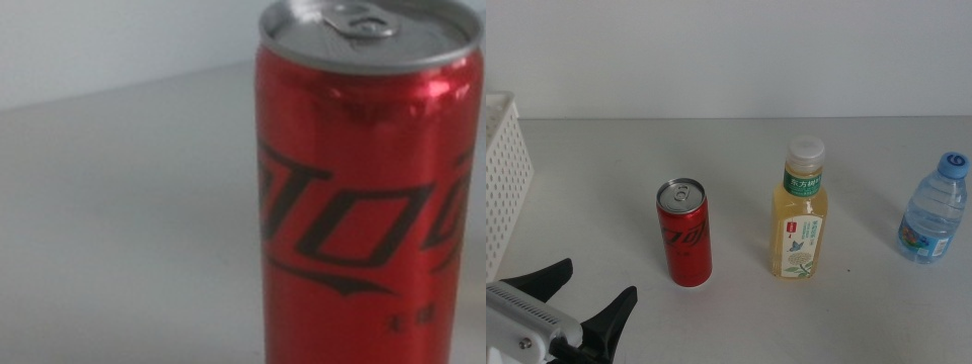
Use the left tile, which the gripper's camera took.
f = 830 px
So how far away from us is the can at <368, 243> in this picture? No need to be exact. 0.20 m.
Camera-wise, pixel <483, 304> or pixel <296, 296>, which is closer? Pixel <296, 296>.
depth from camera for pixel <399, 30>
No need to be exact. 0.20 m.
